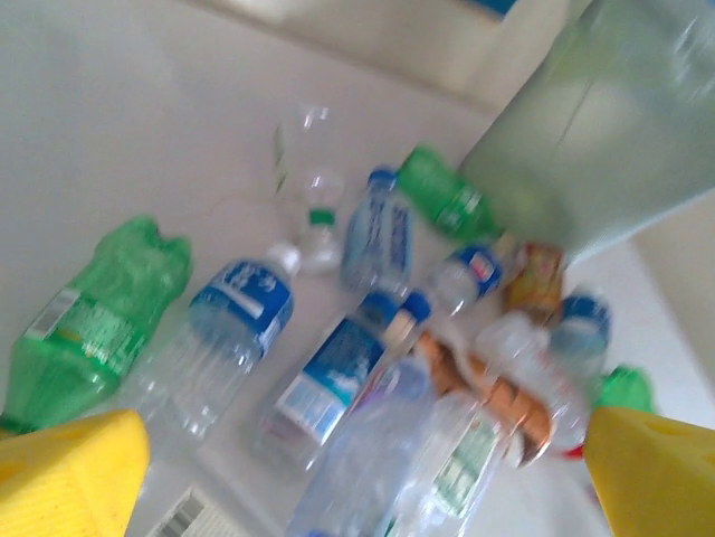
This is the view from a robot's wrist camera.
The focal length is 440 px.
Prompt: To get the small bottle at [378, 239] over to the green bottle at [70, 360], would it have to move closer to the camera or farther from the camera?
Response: closer

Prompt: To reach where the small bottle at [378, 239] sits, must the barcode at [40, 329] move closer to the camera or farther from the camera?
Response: farther

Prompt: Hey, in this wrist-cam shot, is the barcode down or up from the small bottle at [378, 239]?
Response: down

